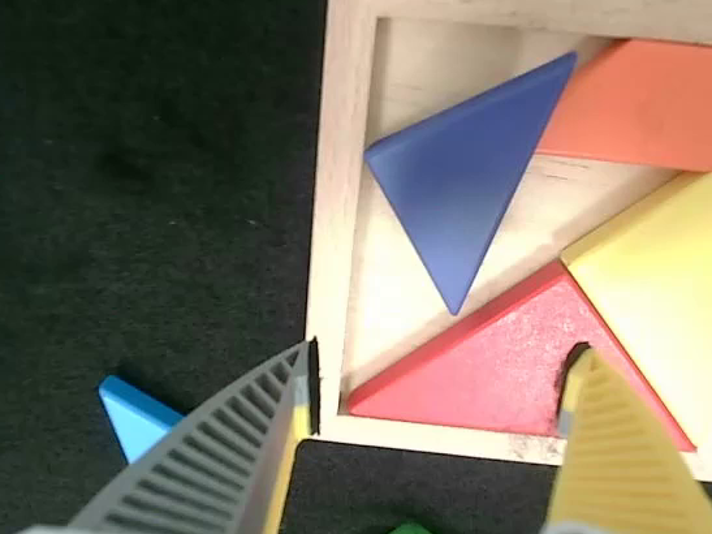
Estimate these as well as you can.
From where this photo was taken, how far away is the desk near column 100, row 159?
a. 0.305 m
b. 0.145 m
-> b.
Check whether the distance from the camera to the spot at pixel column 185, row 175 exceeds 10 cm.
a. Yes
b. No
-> a.
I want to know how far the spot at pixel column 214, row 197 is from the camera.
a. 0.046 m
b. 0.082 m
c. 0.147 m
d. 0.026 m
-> c.
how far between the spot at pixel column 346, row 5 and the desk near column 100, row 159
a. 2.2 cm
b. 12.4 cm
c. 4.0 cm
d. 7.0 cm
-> d.
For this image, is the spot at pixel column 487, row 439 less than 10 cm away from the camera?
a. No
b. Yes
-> a.
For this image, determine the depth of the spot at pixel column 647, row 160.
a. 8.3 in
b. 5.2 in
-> b.
